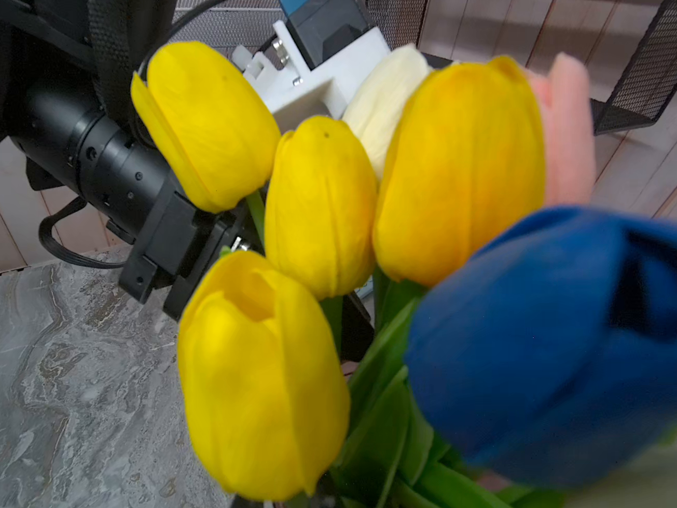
How far off is the yellow tulip at 463,180 from whoever took this picture? Estimated at 69 millimeters.
how far the yellow tulip at 463,180 from the yellow flower at 207,117 It's about 66 millimeters.
To pick up the yellow flower at 207,117, how wide is it across? It's about 31 millimeters across.
